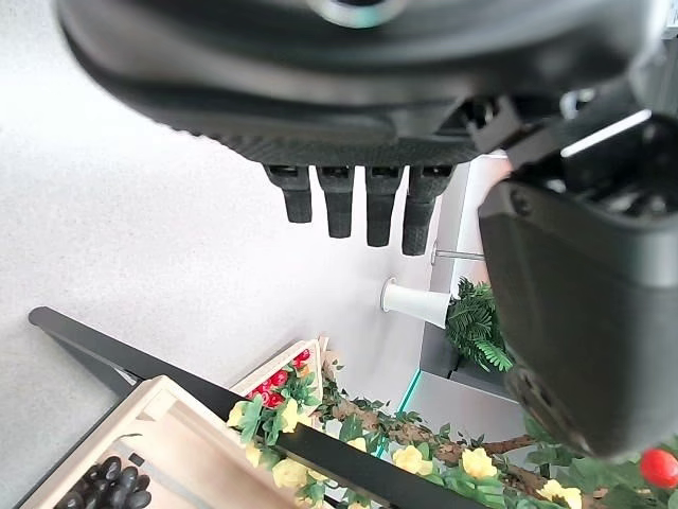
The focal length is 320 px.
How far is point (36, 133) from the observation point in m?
0.508

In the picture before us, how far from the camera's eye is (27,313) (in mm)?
533

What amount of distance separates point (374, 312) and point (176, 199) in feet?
4.670

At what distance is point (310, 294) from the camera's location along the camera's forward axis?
1319 millimetres

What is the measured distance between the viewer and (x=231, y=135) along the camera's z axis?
65 millimetres

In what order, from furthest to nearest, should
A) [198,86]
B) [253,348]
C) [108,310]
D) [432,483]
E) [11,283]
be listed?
[253,348] > [108,310] > [11,283] > [432,483] > [198,86]

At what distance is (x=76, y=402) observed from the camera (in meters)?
0.613

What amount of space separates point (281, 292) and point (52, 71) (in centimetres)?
79.0

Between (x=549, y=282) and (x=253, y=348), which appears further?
(x=253, y=348)

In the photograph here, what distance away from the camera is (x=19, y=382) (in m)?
0.533

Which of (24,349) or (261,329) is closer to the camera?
(24,349)

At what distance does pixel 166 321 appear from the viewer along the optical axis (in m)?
0.772

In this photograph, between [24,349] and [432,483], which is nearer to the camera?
[432,483]

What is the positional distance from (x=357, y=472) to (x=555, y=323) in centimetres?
31.6

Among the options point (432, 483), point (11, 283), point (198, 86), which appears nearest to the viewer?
point (198, 86)

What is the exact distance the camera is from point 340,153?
8.1 cm

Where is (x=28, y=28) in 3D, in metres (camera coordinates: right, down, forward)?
(-0.503, -0.361, 0.471)

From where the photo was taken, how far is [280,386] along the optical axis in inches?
41.20

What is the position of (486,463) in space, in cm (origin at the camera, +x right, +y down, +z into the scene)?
(12.5, 19.0, 30.3)

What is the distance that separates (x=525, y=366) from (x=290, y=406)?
0.331 m

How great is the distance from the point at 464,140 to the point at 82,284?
0.759 meters

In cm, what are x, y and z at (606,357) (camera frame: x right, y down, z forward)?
(5.1, 1.9, 6.5)

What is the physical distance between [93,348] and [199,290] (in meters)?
0.364
